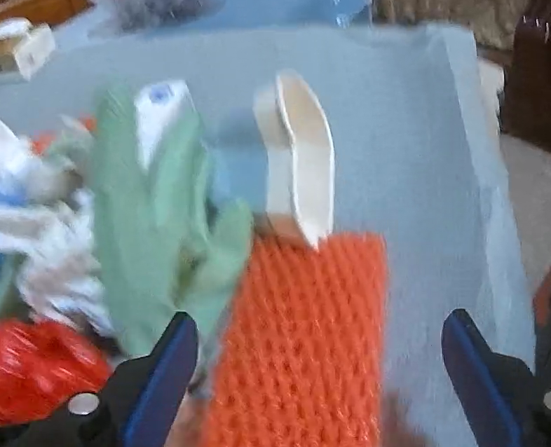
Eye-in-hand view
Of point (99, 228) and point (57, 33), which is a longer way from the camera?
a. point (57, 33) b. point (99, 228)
a.
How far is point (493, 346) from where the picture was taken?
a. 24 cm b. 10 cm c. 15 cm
c.
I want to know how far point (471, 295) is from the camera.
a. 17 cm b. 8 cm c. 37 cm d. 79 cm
a.
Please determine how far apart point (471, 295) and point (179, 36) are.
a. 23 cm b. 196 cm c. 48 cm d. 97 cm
c.
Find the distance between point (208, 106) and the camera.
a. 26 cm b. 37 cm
b.
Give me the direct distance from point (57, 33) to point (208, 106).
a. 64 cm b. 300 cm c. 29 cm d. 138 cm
a.
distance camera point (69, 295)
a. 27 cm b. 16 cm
b.
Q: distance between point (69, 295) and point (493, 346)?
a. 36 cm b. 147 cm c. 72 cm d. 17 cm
d.
